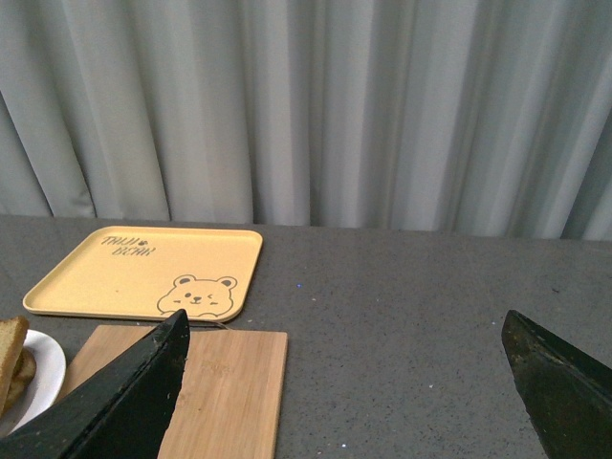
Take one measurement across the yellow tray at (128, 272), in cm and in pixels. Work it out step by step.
True span: about 31.2 cm
Edge pixels: (53, 270), (251, 276)
Span in the image = sqrt((251 - 53)^2 + (276 - 270)^2) = 198 px
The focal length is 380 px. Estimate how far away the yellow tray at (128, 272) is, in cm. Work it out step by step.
Depth = focal length * true span / span in the image = 380 * 31.2 / 198 = 59.9 cm
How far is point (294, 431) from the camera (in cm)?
37.2
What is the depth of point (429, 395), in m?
0.41
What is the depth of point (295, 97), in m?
0.62
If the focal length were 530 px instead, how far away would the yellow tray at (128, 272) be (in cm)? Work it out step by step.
Depth = focal length * true span / span in the image = 530 * 31.2 / 198 = 83.5 cm
